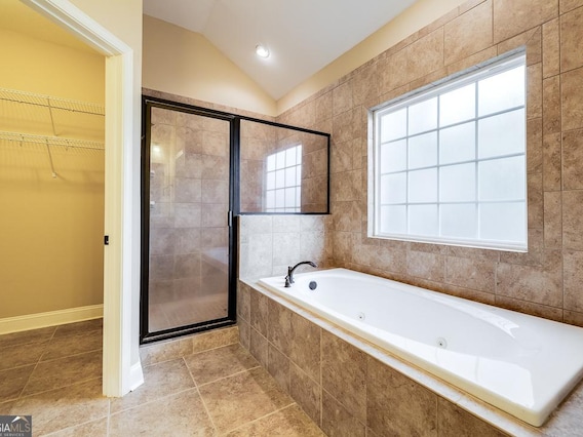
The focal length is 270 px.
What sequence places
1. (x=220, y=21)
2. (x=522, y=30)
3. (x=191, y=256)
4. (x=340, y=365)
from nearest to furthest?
(x=340, y=365), (x=522, y=30), (x=191, y=256), (x=220, y=21)

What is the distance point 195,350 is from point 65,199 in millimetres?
1981

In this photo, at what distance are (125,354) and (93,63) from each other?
2849 millimetres

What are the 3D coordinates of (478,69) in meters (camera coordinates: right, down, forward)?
(1.20, -0.96, 1.68)

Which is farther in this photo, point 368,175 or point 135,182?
point 368,175

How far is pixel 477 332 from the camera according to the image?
1396 mm

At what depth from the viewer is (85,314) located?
8.87 ft

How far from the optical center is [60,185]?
8.55 feet

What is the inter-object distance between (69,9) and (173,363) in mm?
2168

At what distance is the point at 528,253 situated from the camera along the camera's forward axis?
1.43 m

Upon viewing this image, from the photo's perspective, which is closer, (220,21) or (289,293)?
(289,293)

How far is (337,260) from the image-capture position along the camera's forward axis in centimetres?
269

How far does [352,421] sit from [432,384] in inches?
17.9

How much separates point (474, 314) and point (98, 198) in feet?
11.0

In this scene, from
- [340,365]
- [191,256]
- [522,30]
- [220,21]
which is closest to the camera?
[340,365]

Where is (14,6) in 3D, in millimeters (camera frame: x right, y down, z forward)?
(-2184, -1677, 2143)

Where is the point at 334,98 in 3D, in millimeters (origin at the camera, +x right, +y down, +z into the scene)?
(435, -1211, 2686)

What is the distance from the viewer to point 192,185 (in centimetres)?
233

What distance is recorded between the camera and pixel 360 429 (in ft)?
3.51

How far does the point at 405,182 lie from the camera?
2.24 meters

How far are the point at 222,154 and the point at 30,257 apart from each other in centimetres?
204

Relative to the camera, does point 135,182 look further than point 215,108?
No

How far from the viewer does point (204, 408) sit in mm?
1470
